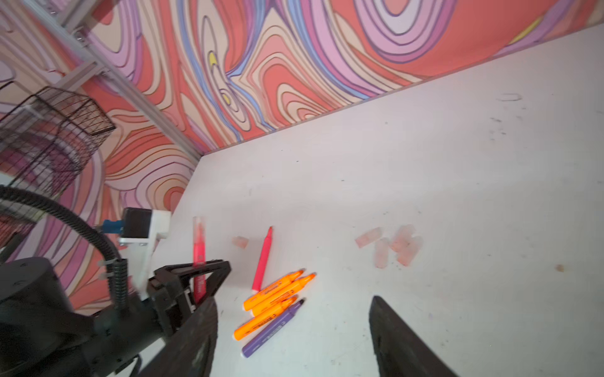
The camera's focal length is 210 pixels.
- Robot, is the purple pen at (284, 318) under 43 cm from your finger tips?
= Yes.
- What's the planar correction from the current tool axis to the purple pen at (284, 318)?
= 0.6 cm to the left / 22.6 cm down.
